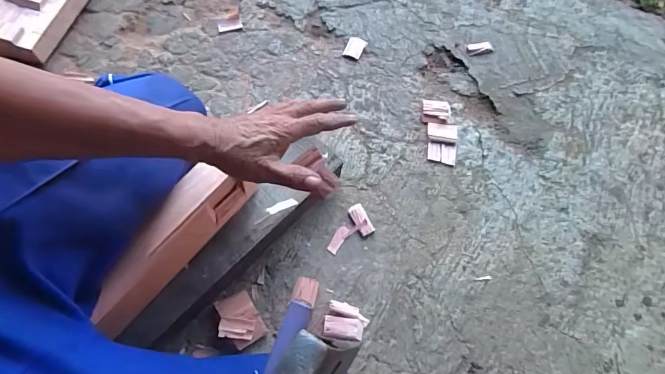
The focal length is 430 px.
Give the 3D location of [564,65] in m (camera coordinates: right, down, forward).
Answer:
(0.470, -0.246, 0.870)

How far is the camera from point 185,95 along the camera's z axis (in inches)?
21.02

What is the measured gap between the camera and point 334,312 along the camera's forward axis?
63.6 cm

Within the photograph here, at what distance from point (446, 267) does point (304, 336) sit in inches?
14.45

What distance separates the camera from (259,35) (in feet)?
2.827

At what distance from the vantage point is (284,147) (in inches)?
18.32

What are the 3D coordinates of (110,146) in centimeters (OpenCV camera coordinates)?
(-19.9, -3.6, 38.4)

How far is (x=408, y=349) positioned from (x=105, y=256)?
425mm

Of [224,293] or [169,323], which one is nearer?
[169,323]

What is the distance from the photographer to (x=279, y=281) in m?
0.659

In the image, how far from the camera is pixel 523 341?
2.099 feet

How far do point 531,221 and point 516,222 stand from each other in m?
0.026

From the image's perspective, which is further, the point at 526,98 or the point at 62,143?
the point at 526,98

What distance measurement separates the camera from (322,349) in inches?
14.52

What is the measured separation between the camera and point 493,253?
697 millimetres

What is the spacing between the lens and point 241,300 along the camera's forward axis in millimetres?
626

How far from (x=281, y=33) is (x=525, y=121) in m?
0.506

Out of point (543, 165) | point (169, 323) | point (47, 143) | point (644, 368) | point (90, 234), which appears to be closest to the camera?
point (47, 143)

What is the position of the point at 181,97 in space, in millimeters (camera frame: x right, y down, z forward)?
(-187, -111, 532)

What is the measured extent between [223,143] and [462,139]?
496 millimetres

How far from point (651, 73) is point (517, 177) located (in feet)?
1.321

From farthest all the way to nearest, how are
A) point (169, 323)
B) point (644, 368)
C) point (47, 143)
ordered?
1. point (644, 368)
2. point (169, 323)
3. point (47, 143)
